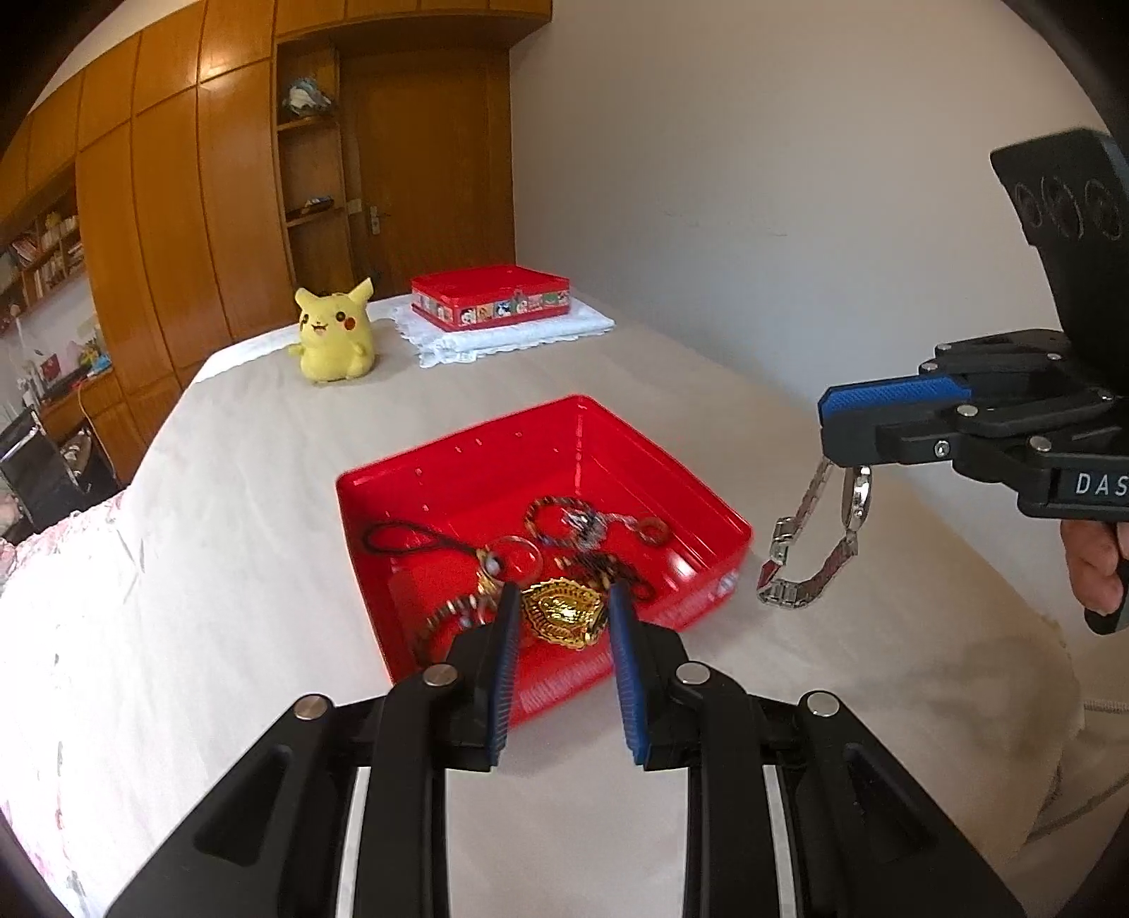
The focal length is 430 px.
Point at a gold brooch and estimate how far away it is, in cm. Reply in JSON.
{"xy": [566, 613], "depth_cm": 12.1}
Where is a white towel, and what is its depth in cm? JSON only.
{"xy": [437, 345], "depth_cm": 64.9}
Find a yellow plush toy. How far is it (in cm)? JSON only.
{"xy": [335, 332], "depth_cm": 54.2}
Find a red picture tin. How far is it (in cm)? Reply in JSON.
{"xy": [503, 294], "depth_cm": 68.9}
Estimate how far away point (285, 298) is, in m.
1.569
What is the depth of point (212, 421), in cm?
53.3
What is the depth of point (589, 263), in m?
1.830
